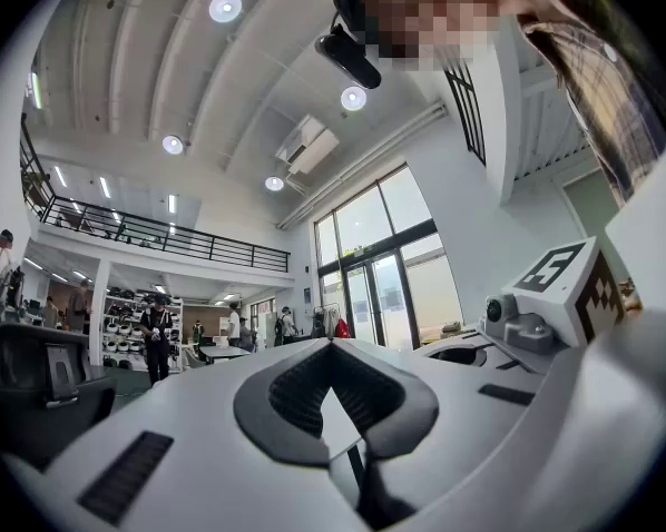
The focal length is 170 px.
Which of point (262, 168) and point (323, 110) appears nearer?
point (323, 110)

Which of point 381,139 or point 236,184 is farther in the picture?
point 236,184

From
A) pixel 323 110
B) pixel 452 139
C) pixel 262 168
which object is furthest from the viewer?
pixel 262 168

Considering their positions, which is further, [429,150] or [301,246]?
[301,246]

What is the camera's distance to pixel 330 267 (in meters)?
4.878

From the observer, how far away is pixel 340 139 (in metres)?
4.074

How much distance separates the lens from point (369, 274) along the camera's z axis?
3986 millimetres

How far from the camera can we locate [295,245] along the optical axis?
5836mm

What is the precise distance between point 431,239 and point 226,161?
6.490 m

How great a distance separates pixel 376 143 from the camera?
3680 mm

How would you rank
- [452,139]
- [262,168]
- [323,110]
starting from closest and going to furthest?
1. [452,139]
2. [323,110]
3. [262,168]

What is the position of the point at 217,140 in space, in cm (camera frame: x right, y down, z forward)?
(-351.5, -380.8, 376.0)

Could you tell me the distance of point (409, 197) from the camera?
3.542 metres

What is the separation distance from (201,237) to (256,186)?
2782 mm

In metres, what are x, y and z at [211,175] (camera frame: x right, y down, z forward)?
(-4.099, -3.031, 4.466)

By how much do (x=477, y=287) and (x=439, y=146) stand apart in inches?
119.39

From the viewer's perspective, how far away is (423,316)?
9.926 feet

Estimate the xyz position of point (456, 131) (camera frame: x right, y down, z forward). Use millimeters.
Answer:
(2687, -2870, 2553)

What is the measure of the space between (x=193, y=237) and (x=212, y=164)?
279.0 cm

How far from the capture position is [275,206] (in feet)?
19.998

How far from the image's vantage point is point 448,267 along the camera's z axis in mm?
2836

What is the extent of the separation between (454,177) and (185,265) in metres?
6.333

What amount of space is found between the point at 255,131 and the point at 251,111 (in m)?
0.585
